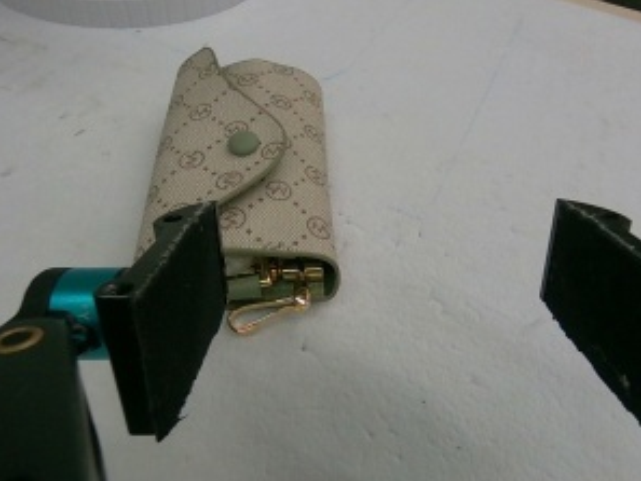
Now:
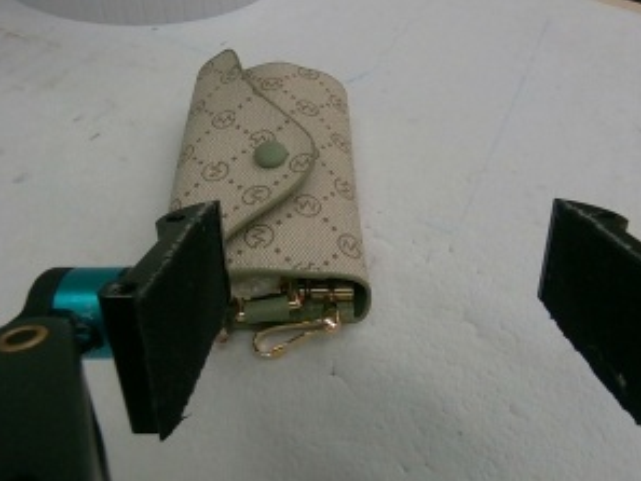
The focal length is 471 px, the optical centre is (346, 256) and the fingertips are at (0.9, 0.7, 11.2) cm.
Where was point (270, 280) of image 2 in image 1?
[242, 260]
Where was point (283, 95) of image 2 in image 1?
[258, 90]
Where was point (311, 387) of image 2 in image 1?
[283, 361]
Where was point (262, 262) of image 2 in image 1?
[234, 242]
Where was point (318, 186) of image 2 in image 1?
[289, 173]
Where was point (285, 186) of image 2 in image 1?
[257, 172]
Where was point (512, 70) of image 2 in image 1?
[484, 66]
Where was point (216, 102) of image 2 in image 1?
[194, 96]
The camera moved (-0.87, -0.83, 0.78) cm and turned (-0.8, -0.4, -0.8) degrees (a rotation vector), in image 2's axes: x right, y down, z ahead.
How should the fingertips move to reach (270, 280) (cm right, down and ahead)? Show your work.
Match in image 1: (242, 260)
Lens distortion: small
Without the rotation = (242, 260) rotated by (0.8, 0.4, 0.8) degrees = (245, 252)
Disparity in y = 252 - 280 = -28 px
Pixels from centre = 252 - 256 = -4 px
Depth = (focal length * move down - pixels from centre * move ahead) / disparity = (471 * (-0.83) - (-4) * 0.78) / (-28) = (-390.93 - (-3.12)) / (-28) = -387.81 / (-28) = 13.9 cm
Right of the camera = (x - centre x) * depth / focal length = (270 - 346) * 13.9 / 471 = -2.2 cm
Down from the camera = (y - centre y) * depth / focal length = (280 - 256) * 13.9 / 471 = 0.7 cm
From the fingertips = (right, down, depth) - fingertips = (-2.2, 0.7, 13.9) - (0.9, 0.7, 11.2) = (-3.1, 0.0, 2.7) cm
Between the fingers? no
